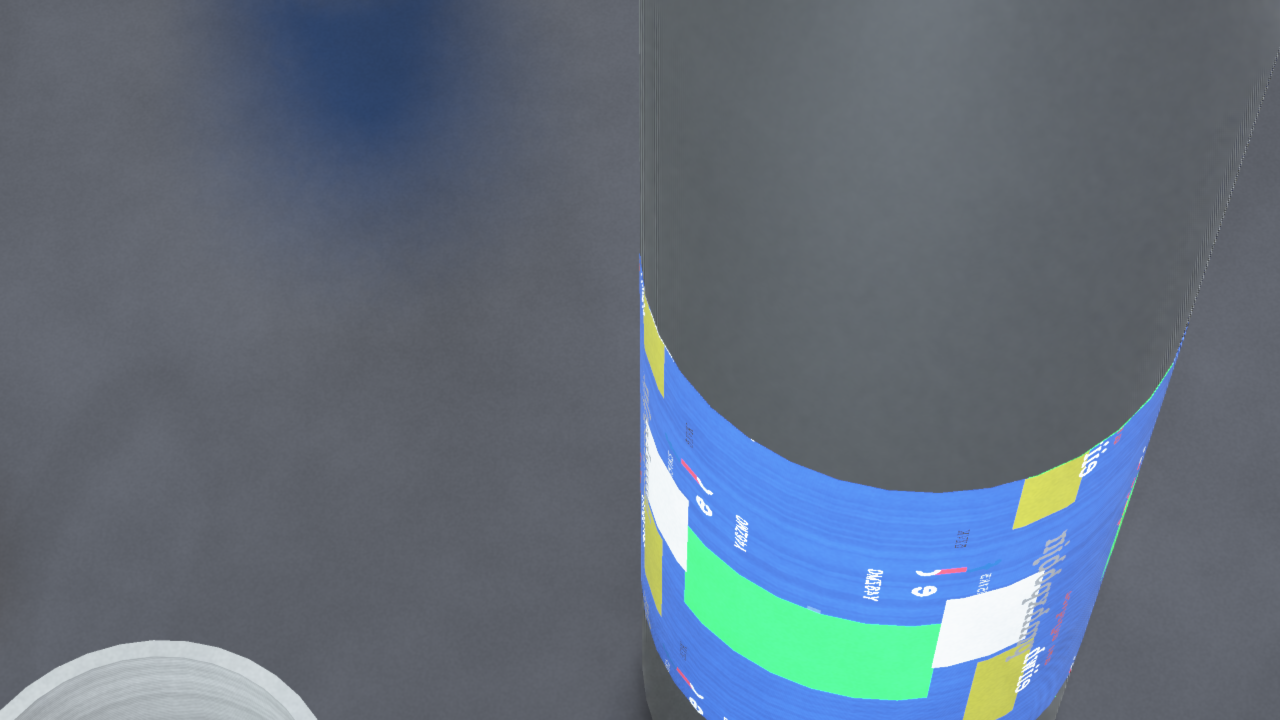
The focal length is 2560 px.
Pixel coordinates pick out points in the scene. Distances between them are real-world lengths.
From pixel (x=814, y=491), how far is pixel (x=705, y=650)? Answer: It comes to 8cm.
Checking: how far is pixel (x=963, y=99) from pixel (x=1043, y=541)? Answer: About 12cm.
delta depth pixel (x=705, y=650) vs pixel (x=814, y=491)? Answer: About 7cm.
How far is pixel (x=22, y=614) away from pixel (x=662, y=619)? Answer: Somewhere around 15cm.
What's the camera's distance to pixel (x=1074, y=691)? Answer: Roughly 54cm.
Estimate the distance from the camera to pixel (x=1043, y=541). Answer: Approximately 41cm.
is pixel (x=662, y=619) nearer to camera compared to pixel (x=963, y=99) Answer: no
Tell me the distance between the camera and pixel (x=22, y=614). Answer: It's 55cm away.
